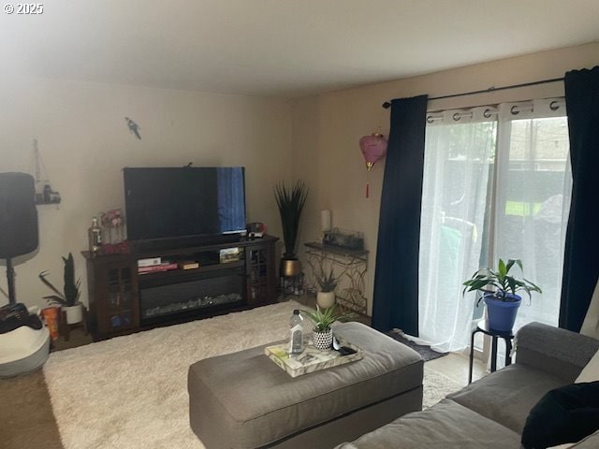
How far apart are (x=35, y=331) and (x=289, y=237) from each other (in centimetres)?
265

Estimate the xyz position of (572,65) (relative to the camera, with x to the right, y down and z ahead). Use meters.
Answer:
(1.69, -0.98, 2.71)

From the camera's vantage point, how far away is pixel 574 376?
7.14 ft

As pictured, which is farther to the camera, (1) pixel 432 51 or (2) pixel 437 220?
(2) pixel 437 220

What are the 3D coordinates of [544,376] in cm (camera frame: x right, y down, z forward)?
(125, 78, 223)

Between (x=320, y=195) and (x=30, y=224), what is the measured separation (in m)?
2.82

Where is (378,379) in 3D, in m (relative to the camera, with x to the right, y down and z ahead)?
(0.41, 0.81, 2.28)

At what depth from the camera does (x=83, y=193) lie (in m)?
4.09

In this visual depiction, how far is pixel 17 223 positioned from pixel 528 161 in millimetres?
3823

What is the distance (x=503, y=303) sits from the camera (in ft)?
8.61

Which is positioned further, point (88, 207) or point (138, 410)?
point (88, 207)

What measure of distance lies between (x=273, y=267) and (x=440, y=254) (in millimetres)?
1835

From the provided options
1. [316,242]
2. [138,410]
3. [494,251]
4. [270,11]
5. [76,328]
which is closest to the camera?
[270,11]

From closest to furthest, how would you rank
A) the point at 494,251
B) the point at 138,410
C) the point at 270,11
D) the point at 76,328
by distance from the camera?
the point at 270,11 → the point at 138,410 → the point at 494,251 → the point at 76,328

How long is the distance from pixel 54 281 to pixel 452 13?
3861mm

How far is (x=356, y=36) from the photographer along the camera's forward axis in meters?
2.47

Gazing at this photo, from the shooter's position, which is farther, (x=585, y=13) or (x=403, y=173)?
(x=403, y=173)

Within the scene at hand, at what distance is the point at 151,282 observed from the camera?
406 cm

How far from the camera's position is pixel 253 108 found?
16.4ft

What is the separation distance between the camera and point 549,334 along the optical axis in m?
2.33

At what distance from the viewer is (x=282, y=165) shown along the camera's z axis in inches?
210

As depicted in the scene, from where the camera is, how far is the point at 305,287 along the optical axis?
5.22 m

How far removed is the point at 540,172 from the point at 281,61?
1937 millimetres
